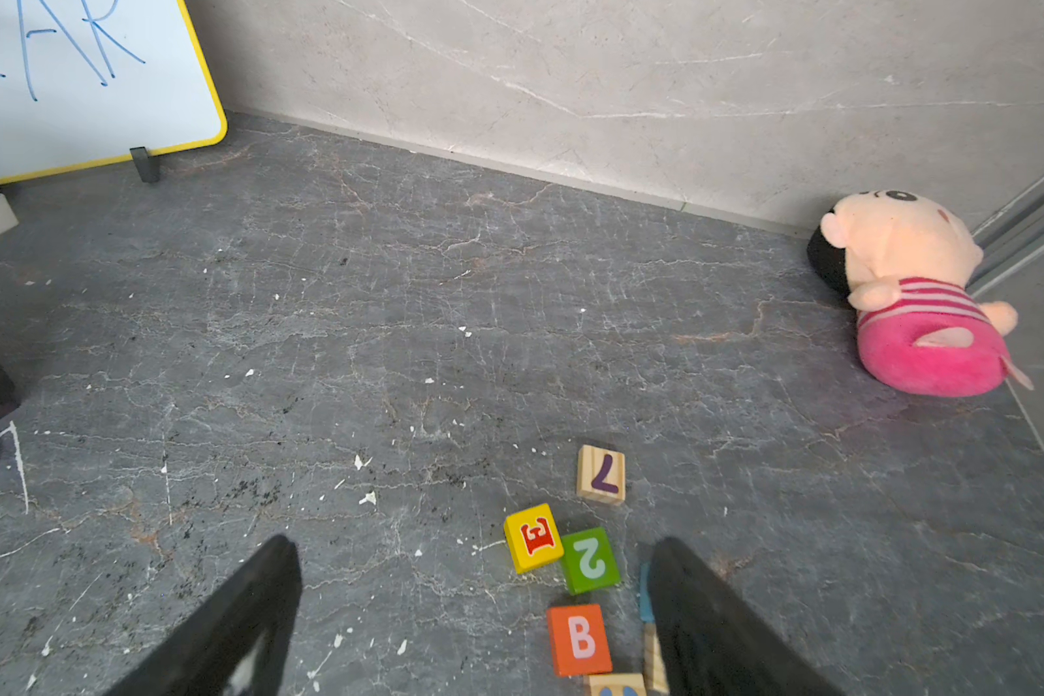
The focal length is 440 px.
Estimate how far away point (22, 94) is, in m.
0.39
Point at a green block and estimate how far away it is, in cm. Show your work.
Pixel: (589, 563)
Edges: (562, 566), (613, 553)
Size in pixels = √((613 - 562)² + (566 - 553)²) = 53 px
Real size ≈ 3.3 cm
Depth = focal length · real size / size in pixels = 440 · 3.3 / 53 = 27.4 cm
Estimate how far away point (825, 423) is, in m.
0.35
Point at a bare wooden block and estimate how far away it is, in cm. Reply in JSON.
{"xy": [602, 465], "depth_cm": 30.4}
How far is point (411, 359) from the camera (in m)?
0.36
